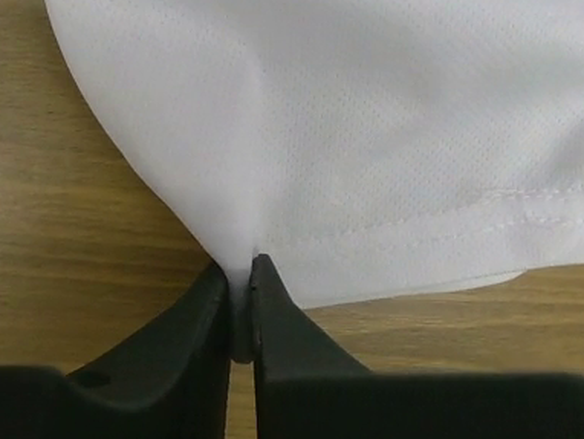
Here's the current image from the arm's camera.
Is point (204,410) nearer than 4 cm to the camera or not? No.
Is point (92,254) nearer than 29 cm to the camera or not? Yes.
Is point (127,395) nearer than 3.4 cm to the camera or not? No.
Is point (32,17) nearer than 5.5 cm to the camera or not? No.
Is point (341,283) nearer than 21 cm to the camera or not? Yes.
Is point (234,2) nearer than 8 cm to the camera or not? No.
